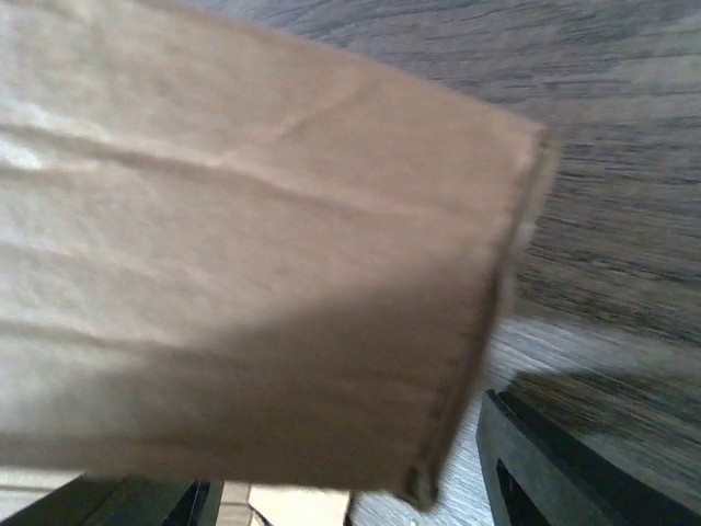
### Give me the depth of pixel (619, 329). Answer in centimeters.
8.1 centimeters from the camera.

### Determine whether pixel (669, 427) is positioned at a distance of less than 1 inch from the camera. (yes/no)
no

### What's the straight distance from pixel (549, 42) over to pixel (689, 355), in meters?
About 0.069 meters, straight-line.

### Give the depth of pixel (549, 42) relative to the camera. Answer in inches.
The camera is 3.6 inches from pixel (549, 42).

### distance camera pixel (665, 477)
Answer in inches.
3.0 inches or so.

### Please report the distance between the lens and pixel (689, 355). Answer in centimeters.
Looks like 7.4 centimeters.

